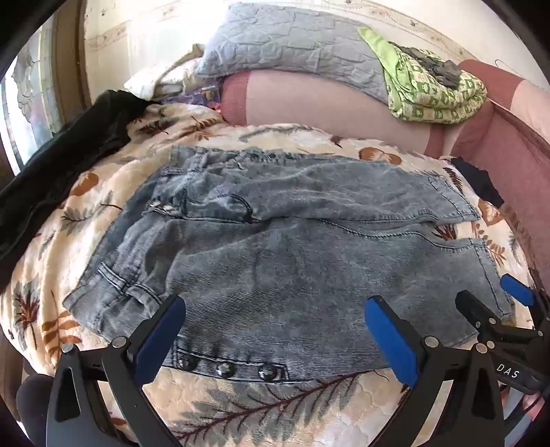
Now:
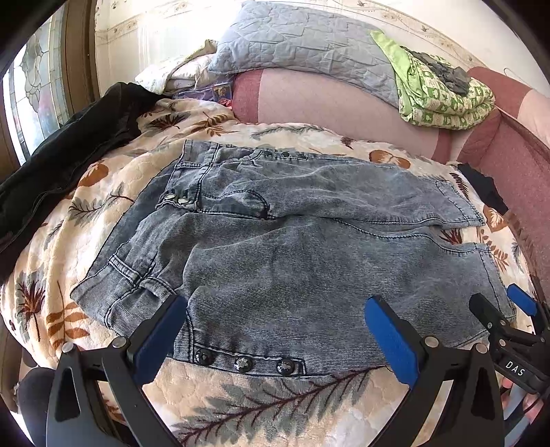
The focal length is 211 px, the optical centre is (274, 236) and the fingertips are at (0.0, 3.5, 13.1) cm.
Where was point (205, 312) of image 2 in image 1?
[187, 318]
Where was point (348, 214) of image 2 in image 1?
[334, 214]
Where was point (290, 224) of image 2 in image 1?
[274, 227]
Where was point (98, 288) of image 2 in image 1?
[89, 297]
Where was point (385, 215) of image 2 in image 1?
[374, 213]
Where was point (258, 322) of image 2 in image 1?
[241, 327]
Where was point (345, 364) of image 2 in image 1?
[330, 369]
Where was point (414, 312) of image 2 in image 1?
[404, 313]
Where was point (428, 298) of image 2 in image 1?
[420, 299]
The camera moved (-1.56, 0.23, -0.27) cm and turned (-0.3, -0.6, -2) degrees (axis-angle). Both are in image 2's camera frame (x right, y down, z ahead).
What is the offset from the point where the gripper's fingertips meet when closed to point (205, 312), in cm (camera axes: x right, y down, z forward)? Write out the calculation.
Match in image 1: (187, 318)
Lens distortion: too large to triangulate
Depth ≈ 15.4 cm
Right of the camera ≈ -5.4 cm
Down from the camera ≈ 6.1 cm
From the fingertips = (right, down, depth) - fingertips = (-5.4, 6.1, 15.4) - (0.0, 3.5, 13.1) = (-5.4, 2.6, 2.3) cm
If I closed now, would that point be between the fingertips? no
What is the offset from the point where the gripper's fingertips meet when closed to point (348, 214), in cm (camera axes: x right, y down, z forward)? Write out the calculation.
Match in image 1: (334, 214)
Lens distortion: too large to triangulate
Depth ≈ 25.9 cm
Right of the camera ≈ 9.6 cm
Down from the camera ≈ -2.7 cm
From the fingertips = (right, down, depth) - fingertips = (9.6, -2.7, 25.9) - (0.0, 3.5, 13.1) = (9.6, -6.2, 12.8) cm
If I closed now, would that point be between the fingertips? no
